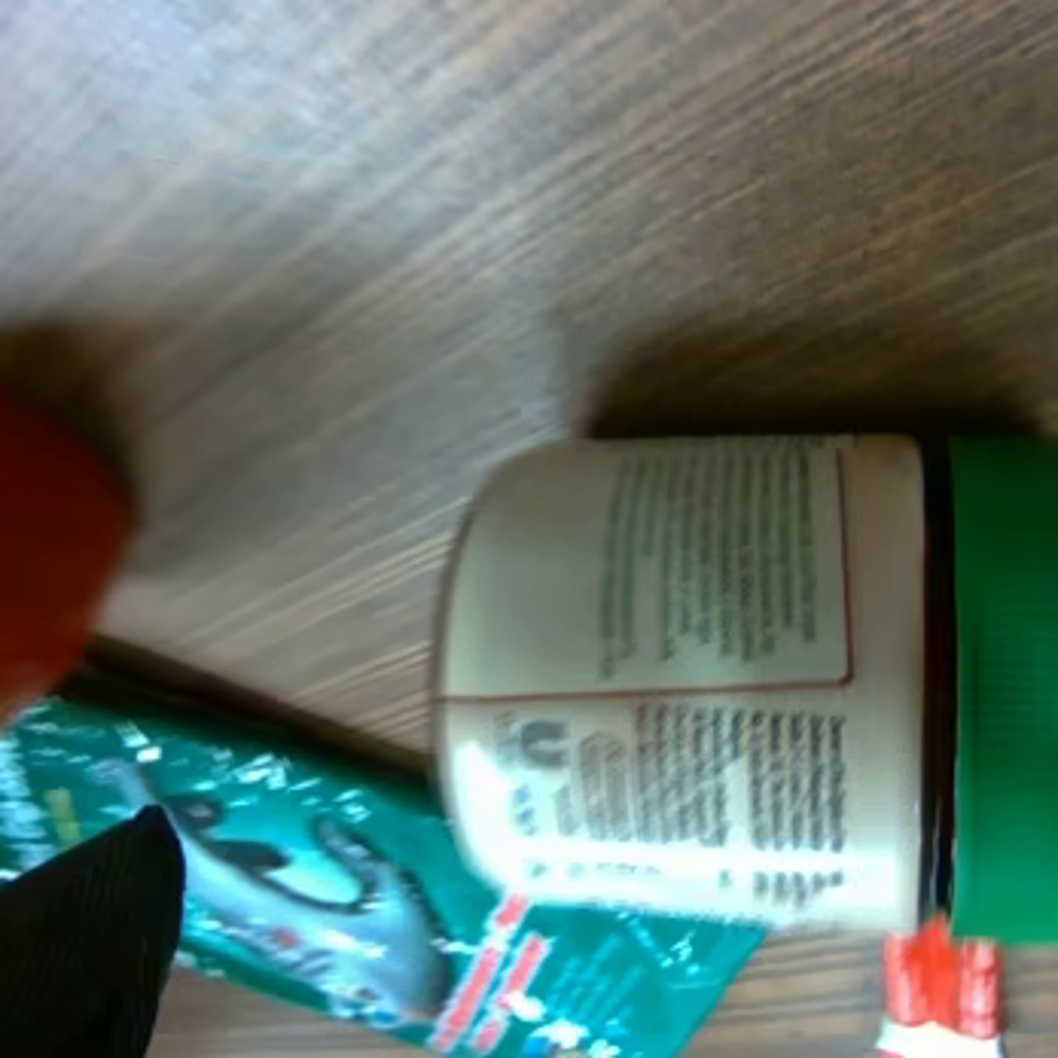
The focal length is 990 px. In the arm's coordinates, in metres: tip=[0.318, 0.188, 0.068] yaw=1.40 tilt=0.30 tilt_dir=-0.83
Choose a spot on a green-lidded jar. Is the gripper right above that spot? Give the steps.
Green-lidded jar: at (806, 650)
Going straight down, the gripper lands at: (704, 655)
Error right in the picture ≈ 0.012 m
Error up in the picture ≈ 0.000 m
Picture right, in the arm's axes = (cos(yaw), sin(yaw)) = (cos(1.40), sin(1.40)) = (0.170, 0.985)
Picture up, in the arm's axes = (-sin(yaw), cos(yaw)) = (-0.985, 0.170)
Move = error right × picture right + error up × picture up = 0.012 × (0.170, 0.985) + 0.000 × (-0.985, 0.170) = (0.002, 0.012) m
Target = tip + move = (0.318, 0.188) + (0.002, 0.012) = (0.320, 0.200) m
Length of the move = √(0.002² + 0.012²) = 0.012 m
Lined up (within 0.02 m)? 0.012 < 0.02, so yes
